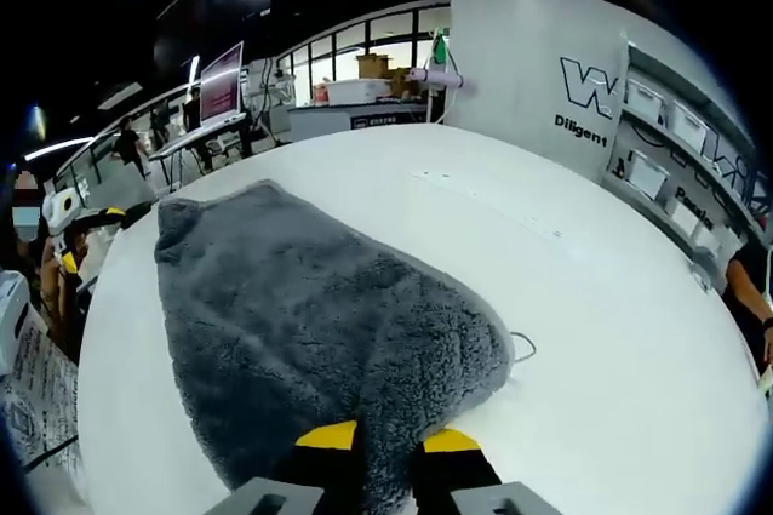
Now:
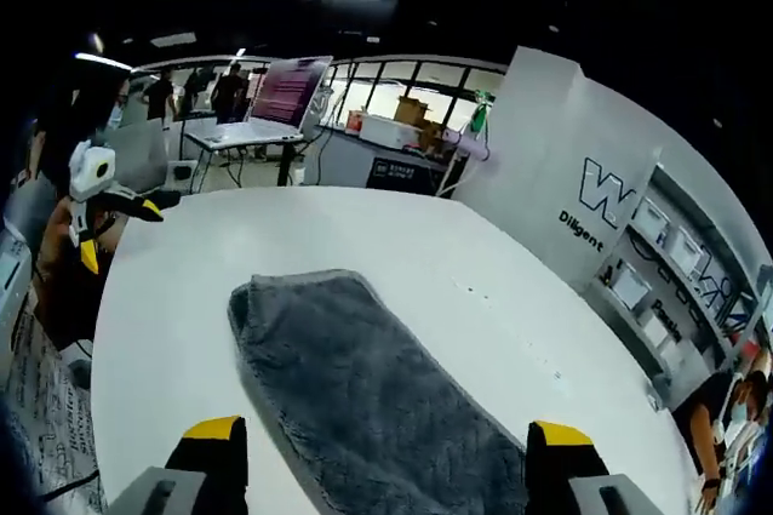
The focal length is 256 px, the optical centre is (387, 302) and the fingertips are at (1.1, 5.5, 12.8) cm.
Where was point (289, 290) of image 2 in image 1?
[203, 208]
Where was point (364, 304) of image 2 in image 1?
[271, 200]
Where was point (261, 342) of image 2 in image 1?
[166, 246]
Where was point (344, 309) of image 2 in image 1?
[251, 207]
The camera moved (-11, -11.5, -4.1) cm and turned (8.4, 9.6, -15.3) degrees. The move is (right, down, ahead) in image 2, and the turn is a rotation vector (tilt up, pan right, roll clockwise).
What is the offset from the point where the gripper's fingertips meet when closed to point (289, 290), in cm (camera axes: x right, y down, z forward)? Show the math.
Same point in image 1: (203, 208)
Lens distortion: too large to triangulate
Depth ≈ 25.7 cm
Right of the camera ≈ -10.4 cm
Down from the camera ≈ -1.3 cm
Offset = (right, down, depth) - fingertips = (-10.4, -1.3, 25.7) - (1.1, 5.5, 12.8) = (-11.5, -6.8, 12.9) cm
If I closed now, would that point be between the fingertips? no
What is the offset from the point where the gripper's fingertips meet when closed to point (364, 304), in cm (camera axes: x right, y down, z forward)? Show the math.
Same point in image 1: (271, 200)
Lens distortion: too large to triangulate
Depth ≈ 27.6 cm
Right of the camera = (x - centre x) * depth / focal length = (364 - 387) * 27.6 / 256 = -2.5 cm
Down from the camera = (y - centre y) * depth / focal length = (304 - 302) * 27.6 / 256 = 0.2 cm
Offset = (right, down, depth) - fingertips = (-2.5, 0.2, 27.6) - (1.1, 5.5, 12.8) = (-3.6, -5.3, 14.8) cm
If I closed now, would that point be between the fingertips? no
